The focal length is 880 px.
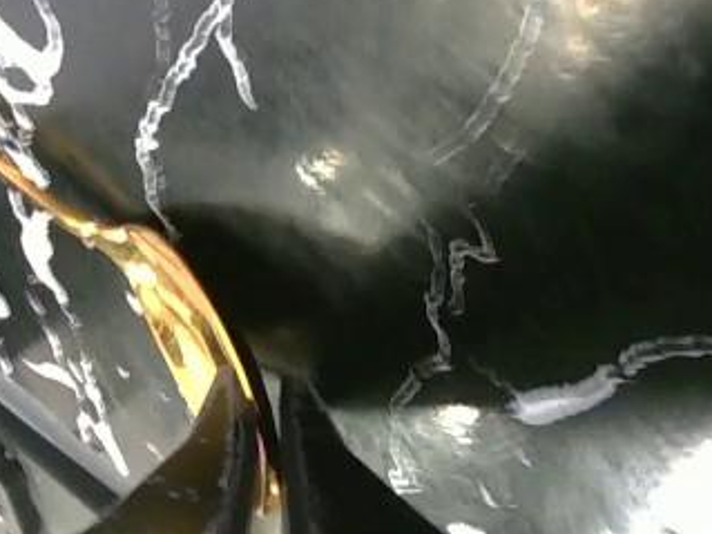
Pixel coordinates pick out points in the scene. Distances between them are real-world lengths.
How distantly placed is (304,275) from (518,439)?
3.9 centimetres

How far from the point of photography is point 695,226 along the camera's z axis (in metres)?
0.09

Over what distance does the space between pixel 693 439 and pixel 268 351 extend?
2.82 inches

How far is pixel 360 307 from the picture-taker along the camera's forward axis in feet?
0.42

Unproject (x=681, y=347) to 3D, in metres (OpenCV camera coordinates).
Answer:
(0.035, 0.009, 0.098)

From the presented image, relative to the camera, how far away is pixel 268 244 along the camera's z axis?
13.3 centimetres

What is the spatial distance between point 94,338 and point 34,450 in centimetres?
10.1

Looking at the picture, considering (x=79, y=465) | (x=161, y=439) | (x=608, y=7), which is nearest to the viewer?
(x=608, y=7)

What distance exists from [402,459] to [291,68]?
6.8 centimetres

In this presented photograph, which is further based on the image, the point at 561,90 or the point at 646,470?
the point at 646,470

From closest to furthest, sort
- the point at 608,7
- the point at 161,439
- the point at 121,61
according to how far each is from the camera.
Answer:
the point at 608,7 < the point at 121,61 < the point at 161,439

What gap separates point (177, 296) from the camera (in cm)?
15.0

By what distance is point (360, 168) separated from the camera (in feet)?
0.37

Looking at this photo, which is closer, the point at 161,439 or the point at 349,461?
the point at 349,461

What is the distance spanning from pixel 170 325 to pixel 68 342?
59 mm

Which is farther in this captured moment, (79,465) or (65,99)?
(79,465)

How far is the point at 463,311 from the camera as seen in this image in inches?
4.55

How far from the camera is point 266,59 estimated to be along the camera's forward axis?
0.363 feet

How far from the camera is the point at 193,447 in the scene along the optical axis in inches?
4.22

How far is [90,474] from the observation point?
25.7 cm

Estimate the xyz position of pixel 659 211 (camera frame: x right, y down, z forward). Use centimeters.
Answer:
(3.0, -0.6, 9.0)

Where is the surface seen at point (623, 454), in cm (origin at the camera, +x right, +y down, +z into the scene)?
(3.4, 2.4, 11.3)
